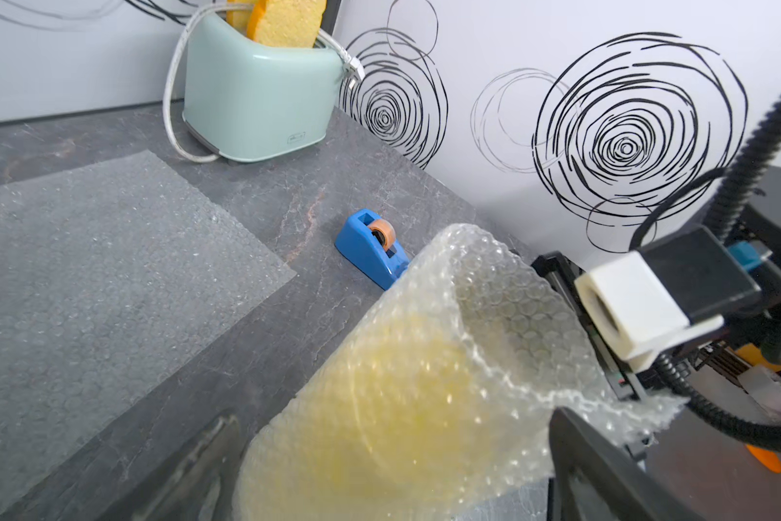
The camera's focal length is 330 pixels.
### How far should I advance the hand so its fingertips are level with the bubble wrap sheet near x=93, y=271 (centimeters)? Just the number.
18.9

### Sideways adjustment for the blue tape dispenser (centimeters)? Just the number. Positive means right.
-3.5

### If I wanted my jaws lined up with the bubble wrap sheet near x=93, y=271, how far would I slide sideways (centimeters)? Just the number. Count right as positive.
-27.4

### fingertips to the blue tape dispenser, forward component along the gripper's axis only (centimeters)? Just the number.
31.0

